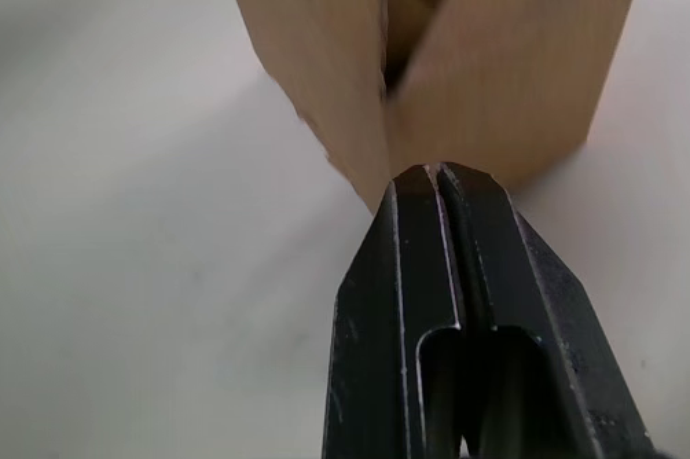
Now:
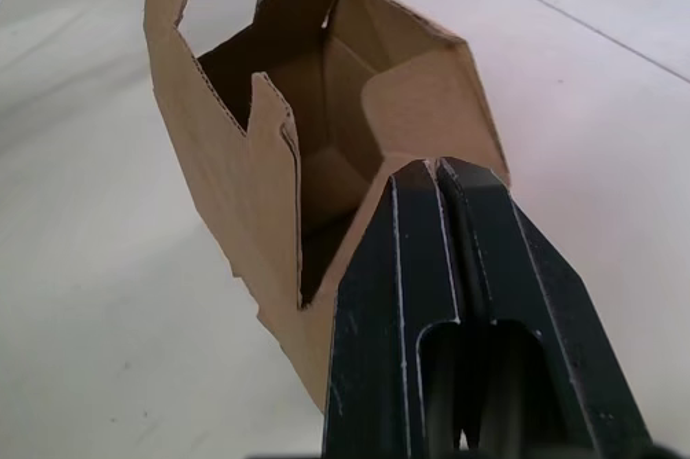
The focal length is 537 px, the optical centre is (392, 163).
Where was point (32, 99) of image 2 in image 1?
[17, 21]
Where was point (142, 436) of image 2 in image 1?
[224, 343]
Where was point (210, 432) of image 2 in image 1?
[301, 326]
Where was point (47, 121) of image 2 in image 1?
[39, 41]
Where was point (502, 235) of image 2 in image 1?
on the gripper
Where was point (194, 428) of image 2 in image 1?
[281, 325]
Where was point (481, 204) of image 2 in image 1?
on the gripper
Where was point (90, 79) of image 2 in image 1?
out of view
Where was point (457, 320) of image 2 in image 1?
on the gripper
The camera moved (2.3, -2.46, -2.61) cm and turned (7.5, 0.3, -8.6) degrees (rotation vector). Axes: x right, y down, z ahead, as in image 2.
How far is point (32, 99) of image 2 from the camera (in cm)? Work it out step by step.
Same point in image 1: (17, 21)
Lens distortion: too large to triangulate
Depth ≈ 26.9 cm
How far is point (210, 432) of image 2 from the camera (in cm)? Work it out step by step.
Same point in image 1: (301, 326)
Lens distortion: small
With the camera's turn undone = (301, 326) rotated by (-7.5, -0.3, 8.6) degrees = (264, 390)
Disparity in x = 264 - 210 = 54 px
Pixels from centre = 264 - 392 = -128 px
Depth = (focal length · move right - pixels from centre · move ahead) / disparity = (537 · 2.3 - (-128) · (-2.61)) / 54 = (1235.1 - 334.08) / 54 = 901.02 / 54 = 16.7 cm
